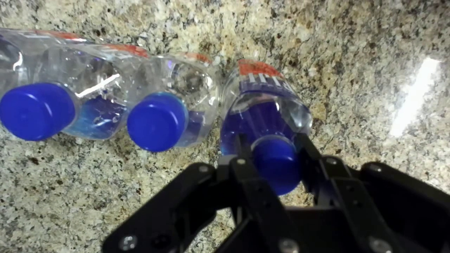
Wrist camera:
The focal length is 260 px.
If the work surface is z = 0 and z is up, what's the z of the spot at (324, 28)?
approximately 0.0 cm

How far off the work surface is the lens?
approximately 31.1 cm

